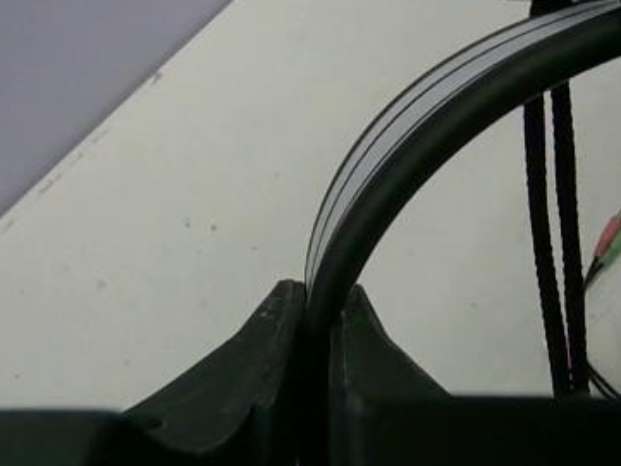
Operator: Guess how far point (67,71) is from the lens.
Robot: Roughly 646 millimeters
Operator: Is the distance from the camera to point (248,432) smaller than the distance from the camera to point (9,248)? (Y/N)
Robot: Y
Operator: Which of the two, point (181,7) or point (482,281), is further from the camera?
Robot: Point (181,7)
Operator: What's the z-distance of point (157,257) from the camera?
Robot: Roughly 579 millimeters
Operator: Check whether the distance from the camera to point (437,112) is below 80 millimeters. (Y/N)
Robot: N
